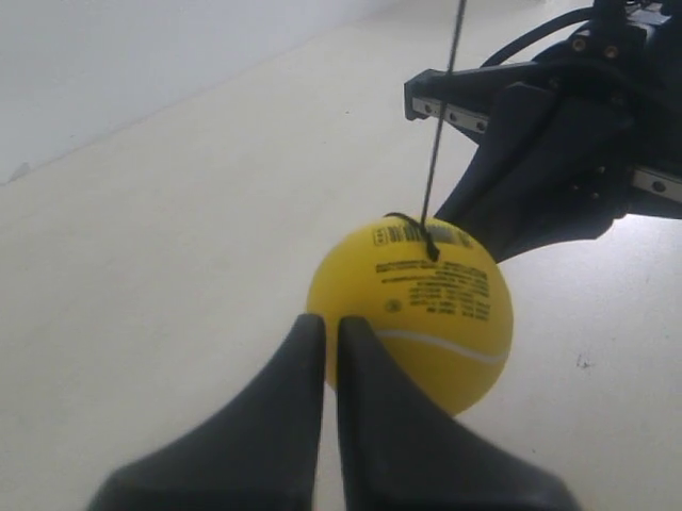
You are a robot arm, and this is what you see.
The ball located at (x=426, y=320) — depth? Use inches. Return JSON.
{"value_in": 5.4}
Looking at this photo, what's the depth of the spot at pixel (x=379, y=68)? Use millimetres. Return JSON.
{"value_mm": 737}
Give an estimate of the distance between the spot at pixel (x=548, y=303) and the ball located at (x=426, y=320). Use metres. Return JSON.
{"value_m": 0.269}
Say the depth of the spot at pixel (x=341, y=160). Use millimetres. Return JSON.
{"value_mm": 535}
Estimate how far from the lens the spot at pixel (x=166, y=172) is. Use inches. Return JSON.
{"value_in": 20.2}
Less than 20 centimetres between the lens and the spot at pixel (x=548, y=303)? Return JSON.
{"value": false}
